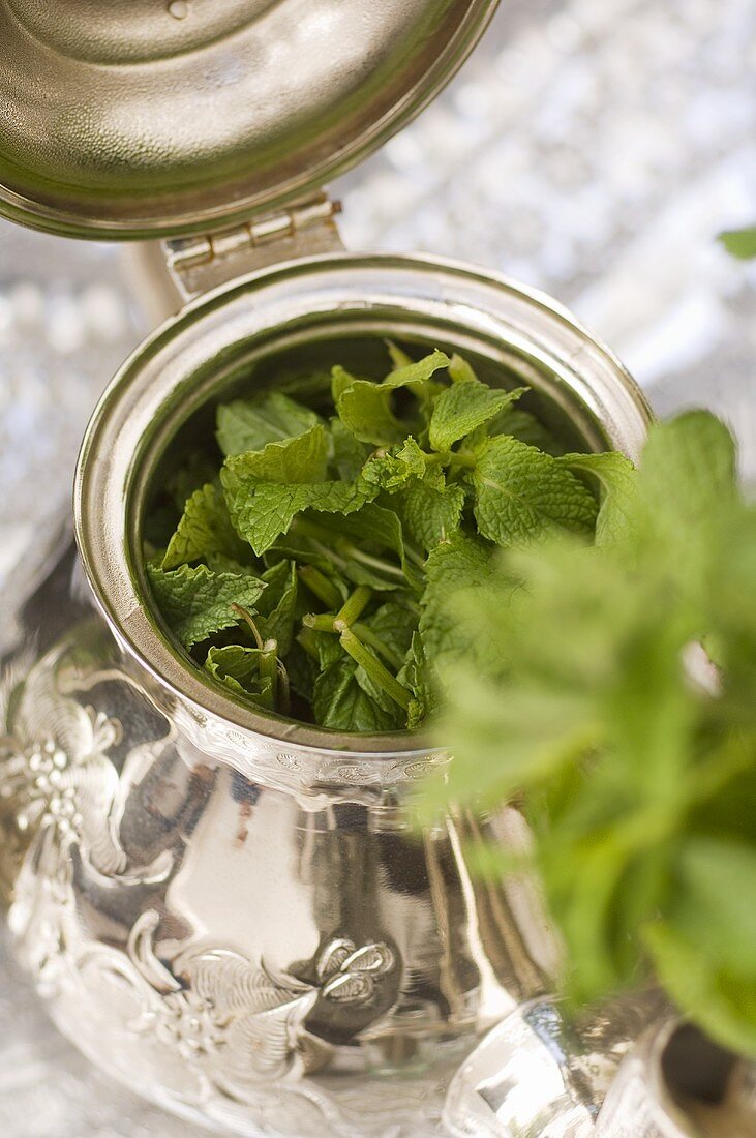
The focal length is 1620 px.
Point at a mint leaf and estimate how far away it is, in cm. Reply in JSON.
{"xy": [283, 487], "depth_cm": 22.0}
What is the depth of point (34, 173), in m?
0.24
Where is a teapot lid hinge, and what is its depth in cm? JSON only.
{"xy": [253, 245], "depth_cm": 25.4}
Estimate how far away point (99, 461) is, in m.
0.22
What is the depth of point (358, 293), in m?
0.23
